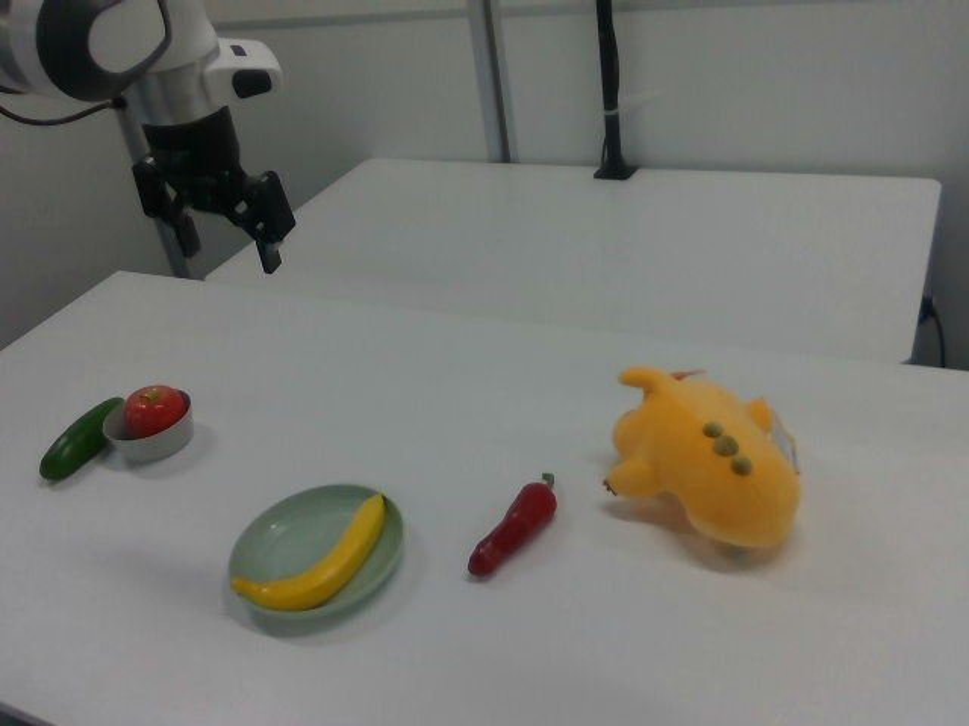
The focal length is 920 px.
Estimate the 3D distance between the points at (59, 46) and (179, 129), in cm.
16.0
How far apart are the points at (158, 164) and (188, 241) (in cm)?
11.5
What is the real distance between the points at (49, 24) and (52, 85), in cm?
4.3
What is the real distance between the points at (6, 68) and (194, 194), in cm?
21.8
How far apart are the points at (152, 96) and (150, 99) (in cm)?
0.3
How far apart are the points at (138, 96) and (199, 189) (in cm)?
11.4
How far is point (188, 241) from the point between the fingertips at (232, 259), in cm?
4.7
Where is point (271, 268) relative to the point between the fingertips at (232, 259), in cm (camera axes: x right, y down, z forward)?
4.4, 1.1, -2.1
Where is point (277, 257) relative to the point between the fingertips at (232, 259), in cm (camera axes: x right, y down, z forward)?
5.0, 0.1, -2.4
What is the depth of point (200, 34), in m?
0.74
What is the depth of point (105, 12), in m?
0.63
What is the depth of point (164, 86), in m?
0.74
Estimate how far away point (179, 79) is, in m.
0.74
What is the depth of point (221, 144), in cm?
80.0
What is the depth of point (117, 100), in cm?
76.8
